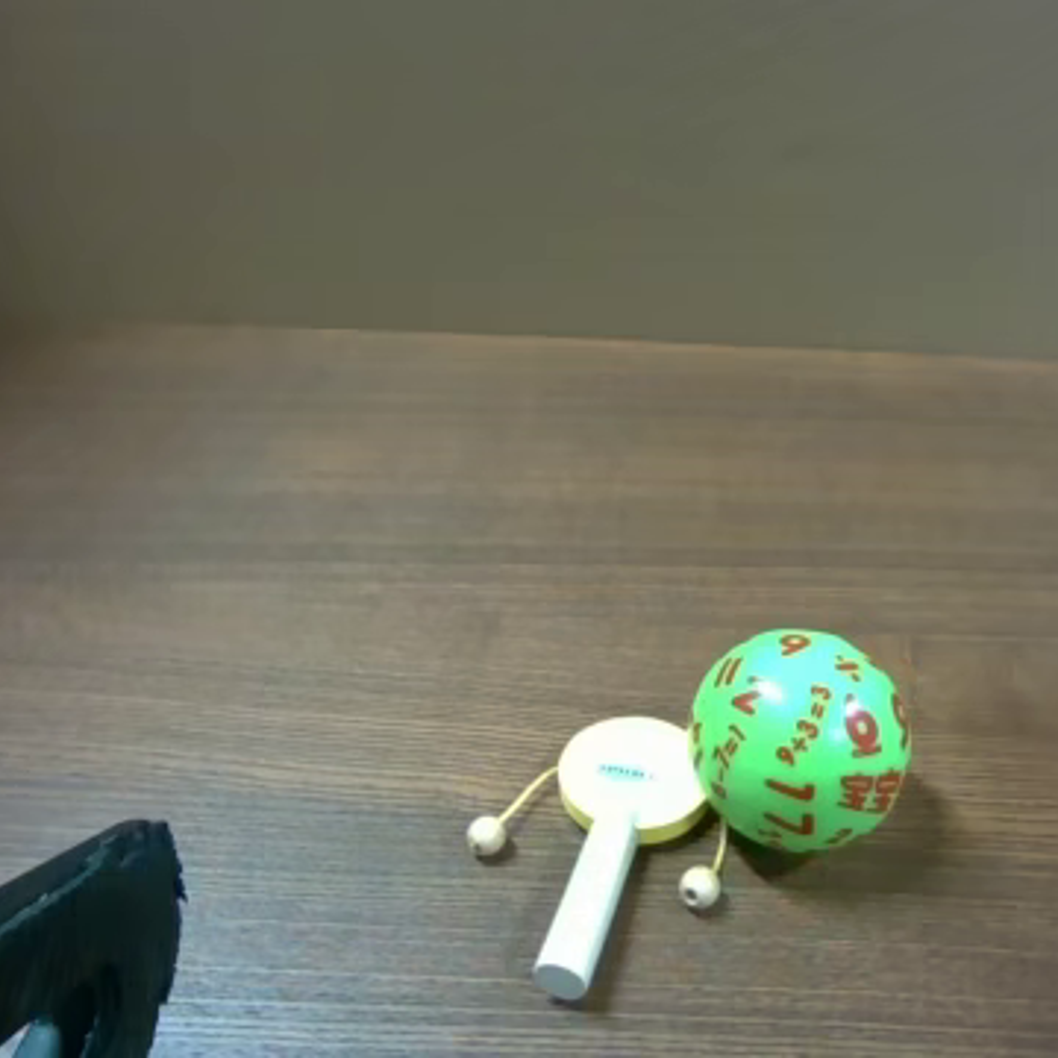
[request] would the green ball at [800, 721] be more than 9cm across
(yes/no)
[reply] no
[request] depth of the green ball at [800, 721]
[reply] 0.262m.
